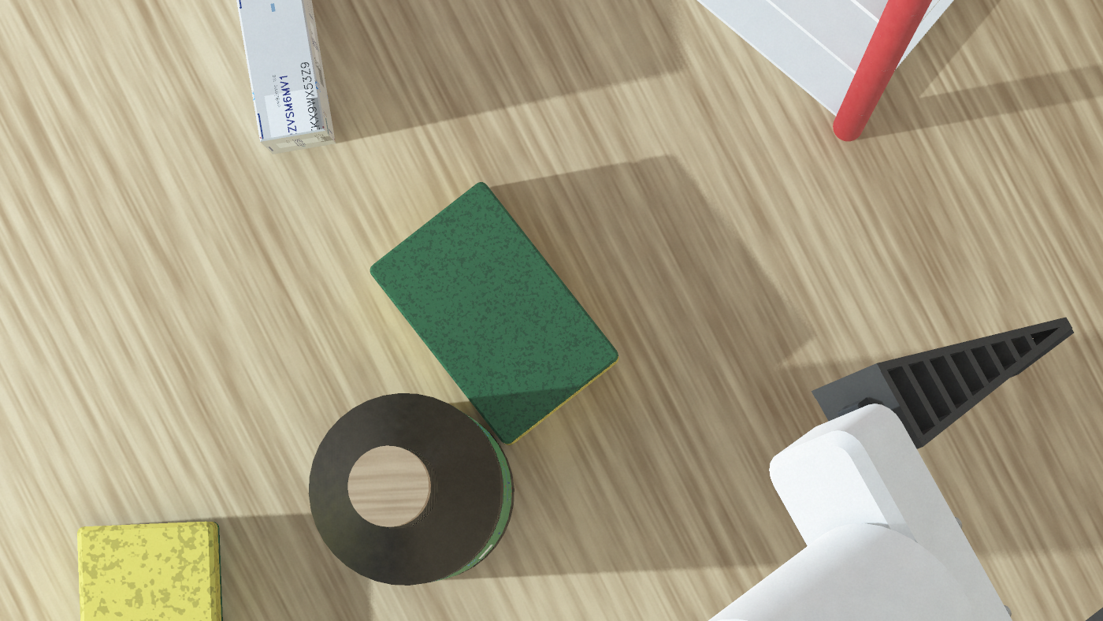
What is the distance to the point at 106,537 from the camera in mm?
1981

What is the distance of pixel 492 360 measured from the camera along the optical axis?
1978 millimetres

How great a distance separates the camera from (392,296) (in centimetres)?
198.0

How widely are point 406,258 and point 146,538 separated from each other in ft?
0.537

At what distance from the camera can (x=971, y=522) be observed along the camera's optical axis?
6.581ft

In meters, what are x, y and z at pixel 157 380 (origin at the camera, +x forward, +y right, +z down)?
(2.016, -0.172, 0.030)

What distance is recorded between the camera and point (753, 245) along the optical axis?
6.606 ft

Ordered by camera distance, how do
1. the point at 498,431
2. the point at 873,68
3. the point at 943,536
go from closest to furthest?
the point at 943,536 → the point at 873,68 → the point at 498,431

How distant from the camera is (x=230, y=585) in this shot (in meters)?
2.011

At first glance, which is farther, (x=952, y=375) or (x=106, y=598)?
(x=106, y=598)

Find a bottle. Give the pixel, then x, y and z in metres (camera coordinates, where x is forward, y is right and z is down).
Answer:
(410, 490), at (1.711, -0.052, 0.067)

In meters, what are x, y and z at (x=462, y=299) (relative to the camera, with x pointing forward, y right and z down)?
(1.979, -0.038, -0.005)

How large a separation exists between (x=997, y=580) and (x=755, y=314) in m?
0.156

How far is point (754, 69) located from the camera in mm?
2017

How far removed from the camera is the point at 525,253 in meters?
1.979

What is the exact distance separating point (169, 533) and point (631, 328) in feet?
0.720

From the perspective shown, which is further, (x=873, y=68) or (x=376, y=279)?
(x=376, y=279)

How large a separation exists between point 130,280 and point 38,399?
0.216ft
